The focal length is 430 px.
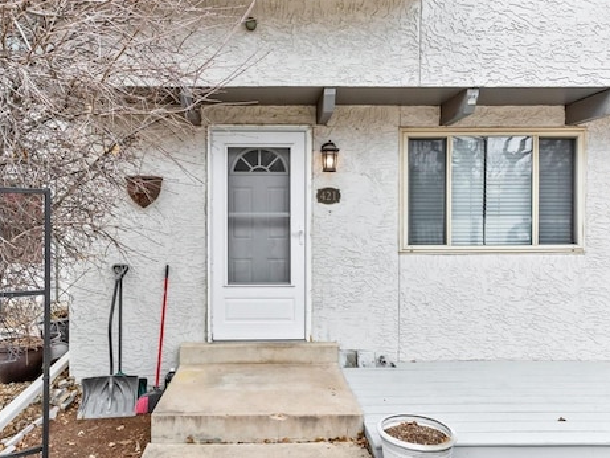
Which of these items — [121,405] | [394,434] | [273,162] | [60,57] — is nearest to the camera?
[60,57]

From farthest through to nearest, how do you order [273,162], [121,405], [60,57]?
1. [273,162]
2. [121,405]
3. [60,57]

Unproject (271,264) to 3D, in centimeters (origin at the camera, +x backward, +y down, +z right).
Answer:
(-497, 41, -40)

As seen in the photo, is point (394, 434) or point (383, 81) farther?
point (383, 81)

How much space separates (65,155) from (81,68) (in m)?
0.60

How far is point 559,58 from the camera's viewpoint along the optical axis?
456 cm

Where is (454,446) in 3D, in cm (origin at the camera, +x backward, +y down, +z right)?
(-322, 160, 108)

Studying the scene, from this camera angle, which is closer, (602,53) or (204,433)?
(204,433)

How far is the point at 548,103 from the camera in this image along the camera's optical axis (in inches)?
202

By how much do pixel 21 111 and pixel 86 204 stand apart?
79cm

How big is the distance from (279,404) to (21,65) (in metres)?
3.11

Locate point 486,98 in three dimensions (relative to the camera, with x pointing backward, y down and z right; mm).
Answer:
(-4913, -1421, 1960)

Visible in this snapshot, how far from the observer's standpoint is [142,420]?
4.04 m

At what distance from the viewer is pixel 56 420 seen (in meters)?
3.96

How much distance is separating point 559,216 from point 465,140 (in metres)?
1.41

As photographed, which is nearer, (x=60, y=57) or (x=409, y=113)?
(x=60, y=57)

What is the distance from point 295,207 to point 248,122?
1.10 m

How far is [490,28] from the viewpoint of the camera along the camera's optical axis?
4.51 metres

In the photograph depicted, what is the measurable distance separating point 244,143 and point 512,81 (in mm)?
2828

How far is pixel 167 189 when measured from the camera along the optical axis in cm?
474

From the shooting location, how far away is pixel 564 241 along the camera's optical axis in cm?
530

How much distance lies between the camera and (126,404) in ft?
13.6

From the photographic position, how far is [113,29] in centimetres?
280
